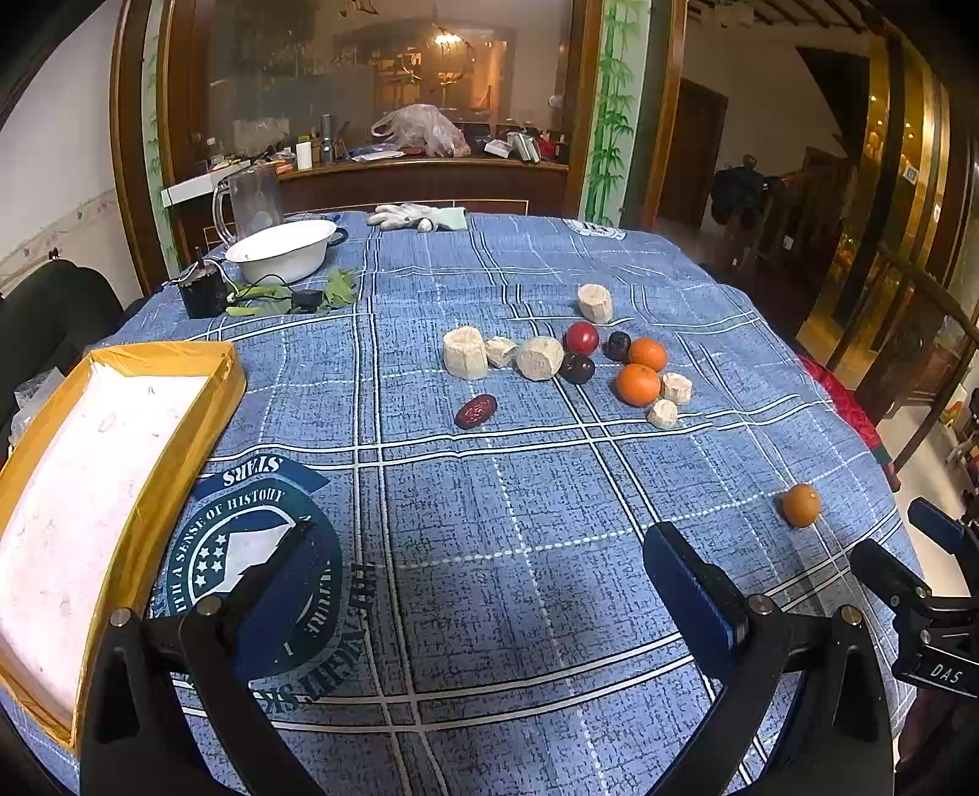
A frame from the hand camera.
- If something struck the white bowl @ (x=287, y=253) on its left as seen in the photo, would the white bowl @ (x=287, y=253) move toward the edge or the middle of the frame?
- the middle
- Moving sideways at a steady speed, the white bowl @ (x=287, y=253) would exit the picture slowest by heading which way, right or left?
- right
